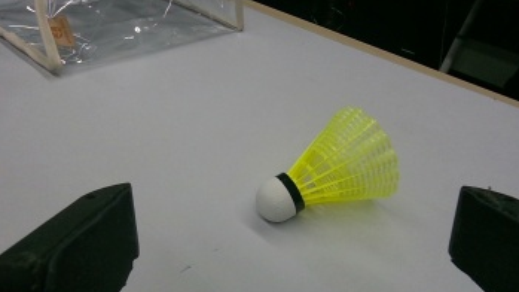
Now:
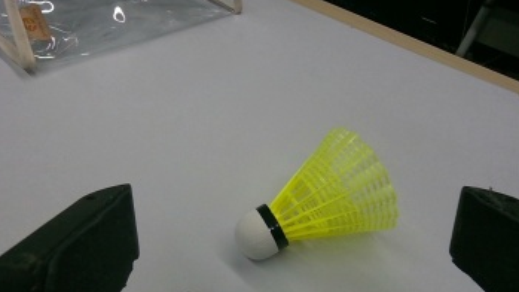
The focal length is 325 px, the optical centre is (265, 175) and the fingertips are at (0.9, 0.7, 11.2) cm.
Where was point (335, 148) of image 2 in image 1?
[342, 122]
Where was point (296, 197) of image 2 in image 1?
[311, 164]
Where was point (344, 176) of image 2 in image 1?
[352, 143]
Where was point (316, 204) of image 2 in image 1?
[328, 169]
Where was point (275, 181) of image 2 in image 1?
[286, 162]
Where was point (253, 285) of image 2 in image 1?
[272, 243]
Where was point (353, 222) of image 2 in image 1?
[360, 185]
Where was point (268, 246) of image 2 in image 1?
[287, 206]
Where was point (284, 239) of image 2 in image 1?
[301, 201]
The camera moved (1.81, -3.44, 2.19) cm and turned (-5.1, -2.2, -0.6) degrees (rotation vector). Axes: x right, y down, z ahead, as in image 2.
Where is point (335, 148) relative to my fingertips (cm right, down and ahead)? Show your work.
Match in image 1: (342, 122)
Lens distortion: small
Corrected for the turn = (342, 122) rotated by (5.1, 2.2, 0.6) degrees = (358, 92)
Disparity in y = 92 - 148 = -56 px
Pixels from centre = 92 - 175 = -83 px
Depth = (focal length · move down - pixels from centre · move ahead) / disparity = (325 · (-3.44) - (-83) · 2.19) / (-56) = (-1118 - (-181.77)) / (-56) = -936.23 / (-56) = 16.7 cm
Right of the camera = (x - centre x) · depth / focal length = (335 - 265) · 16.7 / 325 = 3.6 cm
Down from the camera = (y - centre y) · depth / focal length = (148 - 175) · 16.7 / 325 = -1.4 cm
From the fingertips = (right, down, depth) - fingertips = (3.6, -1.4, 16.7) - (0.9, 0.7, 11.2) = (2.7, -2.1, 5.5) cm
Is that point where the fingertips would close? no
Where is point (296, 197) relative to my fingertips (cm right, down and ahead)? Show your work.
Match in image 1: (311, 164)
Lens distortion: small
Corrected for the turn = (311, 164) rotated by (5.1, 2.2, 0.6) degrees = (324, 135)
Disparity in y = 135 - 197 = -62 px
Pixels from centre = 135 - 175 = -40 px
Depth = (focal length · move down - pixels from centre · move ahead) / disparity = (325 · (-3.44) - (-40) · 2.19) / (-62) = (-1118 - (-87.6)) / (-62) = -1030.4 / (-62) = 16.6 cm
Right of the camera = (x - centre x) · depth / focal length = (296 - 265) · 16.6 / 325 = 1.6 cm
Down from the camera = (y - centre y) · depth / focal length = (197 - 175) · 16.6 / 325 = 1.1 cm
From the fingertips = (right, down, depth) - fingertips = (1.6, 1.1, 16.6) - (0.9, 0.7, 11.2) = (0.7, 0.4, 5.4) cm
Is that point where the fingertips would close? no
